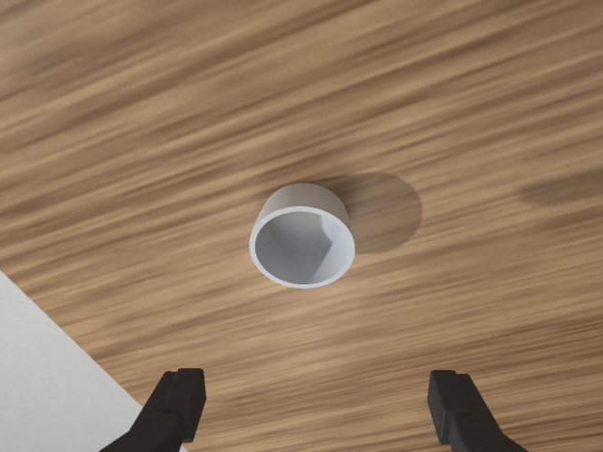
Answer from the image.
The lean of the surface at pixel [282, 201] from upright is 6 degrees.
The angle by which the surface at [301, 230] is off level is 0 degrees.
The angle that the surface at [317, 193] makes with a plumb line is 9 degrees.
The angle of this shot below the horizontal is 53 degrees.
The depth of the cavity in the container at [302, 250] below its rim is 2 cm.
